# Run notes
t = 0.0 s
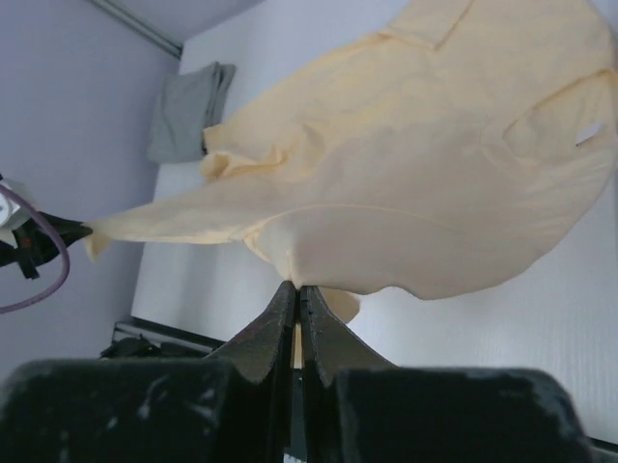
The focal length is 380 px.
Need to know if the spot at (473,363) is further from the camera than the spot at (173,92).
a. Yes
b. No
b. No
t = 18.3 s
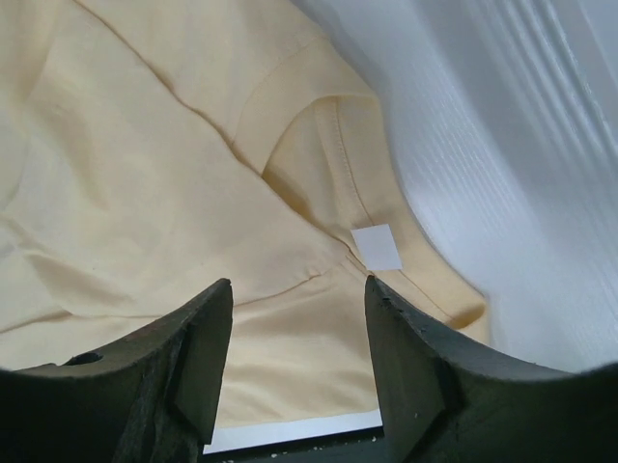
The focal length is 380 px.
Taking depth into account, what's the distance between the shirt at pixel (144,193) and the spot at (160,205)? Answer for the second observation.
0.5 inches.
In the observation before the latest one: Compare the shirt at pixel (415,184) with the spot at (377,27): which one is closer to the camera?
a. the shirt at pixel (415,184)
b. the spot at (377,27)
a. the shirt at pixel (415,184)
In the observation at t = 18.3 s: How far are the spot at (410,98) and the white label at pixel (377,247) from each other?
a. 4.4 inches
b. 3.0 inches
b. 3.0 inches
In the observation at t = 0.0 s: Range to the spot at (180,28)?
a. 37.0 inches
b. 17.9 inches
a. 37.0 inches
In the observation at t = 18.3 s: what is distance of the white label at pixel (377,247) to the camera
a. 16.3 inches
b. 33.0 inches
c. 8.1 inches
c. 8.1 inches
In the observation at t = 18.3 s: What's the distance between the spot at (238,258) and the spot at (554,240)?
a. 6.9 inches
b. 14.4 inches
a. 6.9 inches
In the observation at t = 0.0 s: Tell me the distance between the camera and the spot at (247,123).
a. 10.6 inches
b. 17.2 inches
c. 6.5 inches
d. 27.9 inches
d. 27.9 inches
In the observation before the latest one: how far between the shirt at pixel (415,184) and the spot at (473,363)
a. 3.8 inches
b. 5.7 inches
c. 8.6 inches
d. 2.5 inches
c. 8.6 inches
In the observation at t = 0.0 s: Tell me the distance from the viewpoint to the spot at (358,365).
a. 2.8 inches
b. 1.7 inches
a. 2.8 inches
